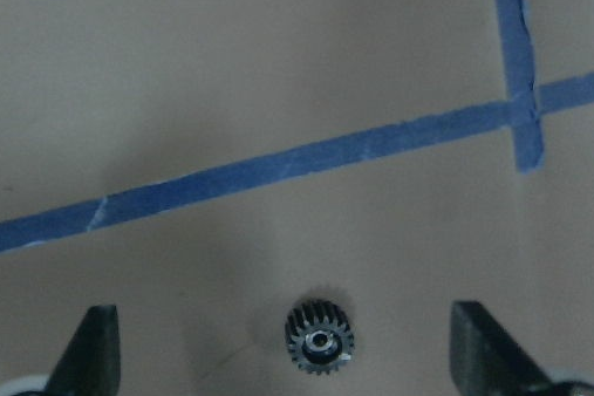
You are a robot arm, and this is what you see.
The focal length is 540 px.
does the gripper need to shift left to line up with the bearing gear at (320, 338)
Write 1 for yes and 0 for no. 0
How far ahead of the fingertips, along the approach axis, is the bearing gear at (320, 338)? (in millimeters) About 22 millimeters.
